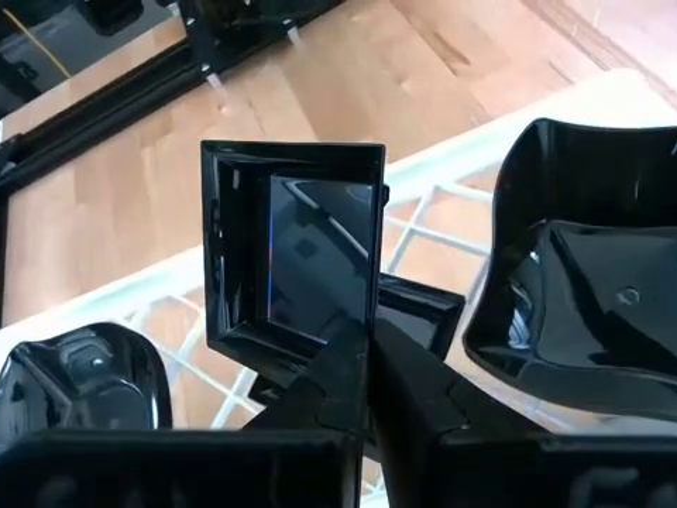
The distance between the lens and the small square black plate at [295, 240] is 128 millimeters.
Of pixel [0, 220] and pixel [643, 243], nearest the camera position is pixel [643, 243].
Between pixel [270, 367] and pixel [360, 333], the nearer to the camera turns out to be pixel [360, 333].
